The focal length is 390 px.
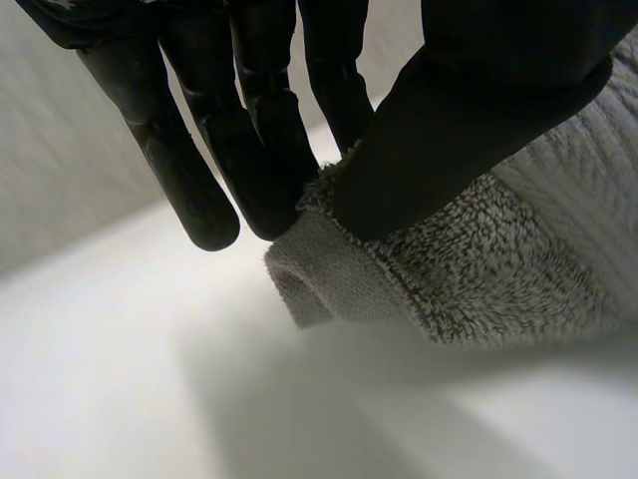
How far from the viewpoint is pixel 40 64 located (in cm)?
49.6

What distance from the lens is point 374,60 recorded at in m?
0.737

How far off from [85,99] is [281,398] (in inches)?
19.63

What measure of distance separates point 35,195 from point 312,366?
479mm

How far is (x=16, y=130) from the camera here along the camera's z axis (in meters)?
0.498

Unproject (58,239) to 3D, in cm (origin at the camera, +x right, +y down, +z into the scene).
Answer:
(-36.5, -0.4, 54.2)

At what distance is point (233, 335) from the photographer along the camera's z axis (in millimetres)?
320

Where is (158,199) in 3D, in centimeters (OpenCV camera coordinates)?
(-24.2, -6.6, 58.4)

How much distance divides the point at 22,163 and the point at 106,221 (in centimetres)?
12.2

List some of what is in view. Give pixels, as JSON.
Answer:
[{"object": "towel", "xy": [478, 259]}]

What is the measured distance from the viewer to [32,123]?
0.505 meters

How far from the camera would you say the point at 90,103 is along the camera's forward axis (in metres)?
0.533

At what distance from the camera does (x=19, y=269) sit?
1.611 feet

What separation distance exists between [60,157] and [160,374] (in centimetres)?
39.3

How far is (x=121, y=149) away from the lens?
567 millimetres
